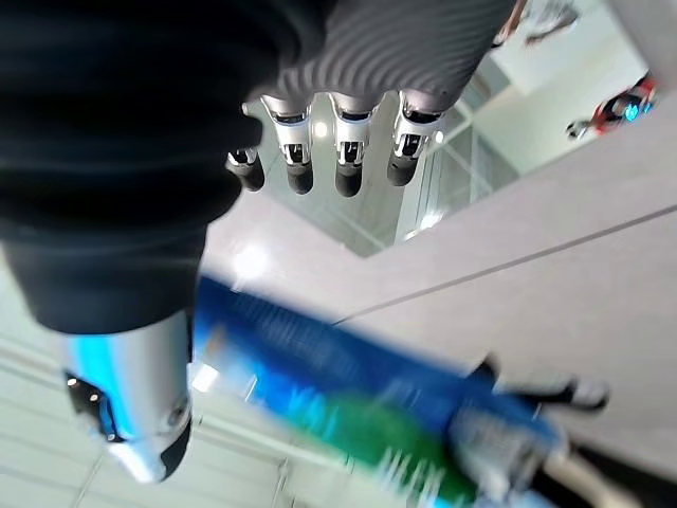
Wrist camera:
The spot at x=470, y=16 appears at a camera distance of 7.0cm.
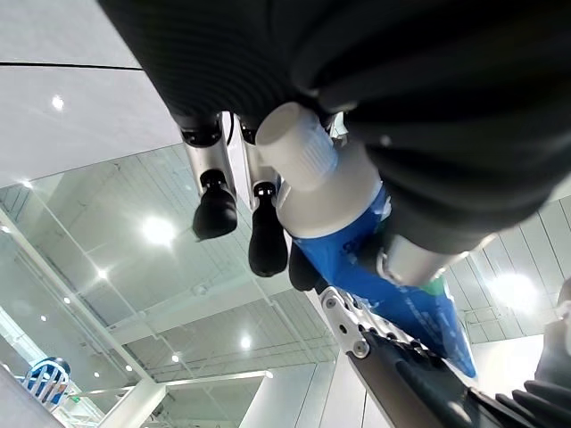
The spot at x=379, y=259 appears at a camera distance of 10.4cm.
